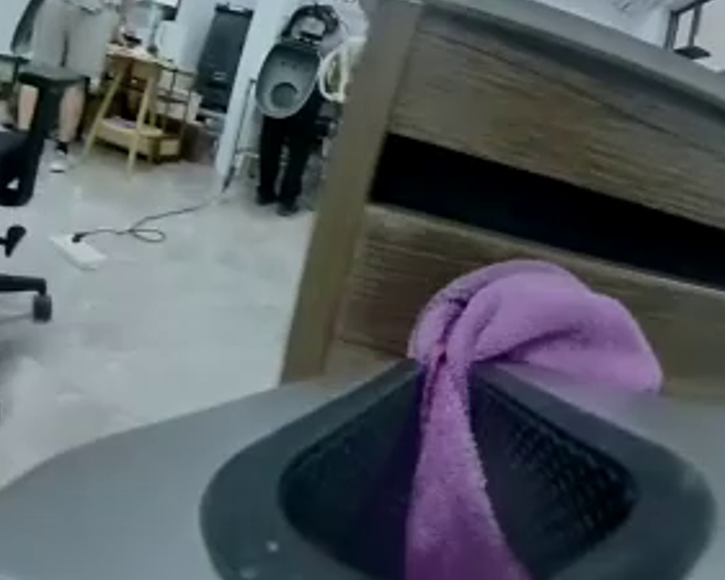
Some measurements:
> If I'm looking through this camera, how far away is the wooden cabinet @ (633,194) in meters? Format: JSON
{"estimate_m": 0.136}
> Work out how far the spot at (210,310) is from the camera's viewpoint. (in meters) Format: JSON
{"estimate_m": 1.242}
> Please report the distance between the lens and the spot at (424,302). (in meters) Format: JSON
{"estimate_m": 0.168}
> Of the spot at (568,253) and the spot at (269,83), which lies nearer to the camera? Format: JSON
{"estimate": "spot at (568,253)"}
> how far is the spot at (697,290) from the spot at (424,302) in real life
(in meters) Format: JSON
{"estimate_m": 0.135}
> The spot at (687,367) further away than the spot at (666,155)? Format: JSON
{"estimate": true}
> What distance separates the spot at (697,290) from the camera in meters? Format: JSON
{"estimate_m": 0.151}
